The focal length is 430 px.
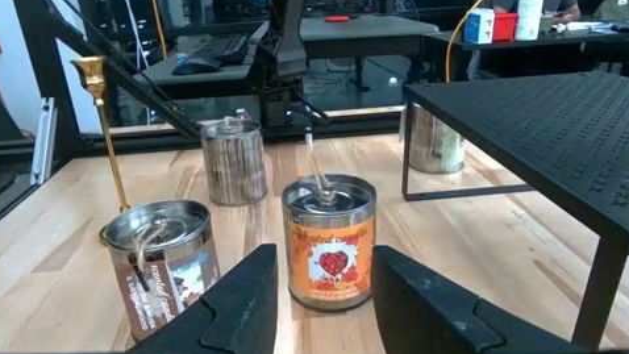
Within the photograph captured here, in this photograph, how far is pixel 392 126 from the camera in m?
0.792

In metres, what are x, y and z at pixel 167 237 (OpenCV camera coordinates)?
(-0.105, 0.043, 0.299)

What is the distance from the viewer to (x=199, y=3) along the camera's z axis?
3.369 metres

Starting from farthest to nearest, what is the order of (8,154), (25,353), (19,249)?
1. (8,154)
2. (19,249)
3. (25,353)

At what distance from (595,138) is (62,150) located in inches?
30.35

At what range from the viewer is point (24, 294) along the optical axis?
385 millimetres

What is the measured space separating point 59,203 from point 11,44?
3.297 meters

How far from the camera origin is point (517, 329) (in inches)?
2.55

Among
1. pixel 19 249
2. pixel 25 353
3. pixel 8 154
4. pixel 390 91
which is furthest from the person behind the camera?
pixel 390 91

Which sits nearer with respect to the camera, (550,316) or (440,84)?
(550,316)

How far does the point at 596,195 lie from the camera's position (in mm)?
217

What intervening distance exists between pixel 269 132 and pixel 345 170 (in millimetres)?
191

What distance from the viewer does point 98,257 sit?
0.441m

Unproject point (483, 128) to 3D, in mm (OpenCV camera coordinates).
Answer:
(125, -36, 326)

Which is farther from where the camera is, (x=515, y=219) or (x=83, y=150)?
(x=83, y=150)

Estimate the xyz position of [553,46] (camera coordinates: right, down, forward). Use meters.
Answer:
(1.412, -0.771, 2.628)

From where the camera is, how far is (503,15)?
2.266 meters

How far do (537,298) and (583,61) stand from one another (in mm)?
2844

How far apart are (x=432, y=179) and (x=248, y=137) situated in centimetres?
25.2

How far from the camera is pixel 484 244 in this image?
1.426 feet

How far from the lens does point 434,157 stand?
1.946 ft

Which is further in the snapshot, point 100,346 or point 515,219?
point 515,219

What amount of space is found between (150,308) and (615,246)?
0.265 metres
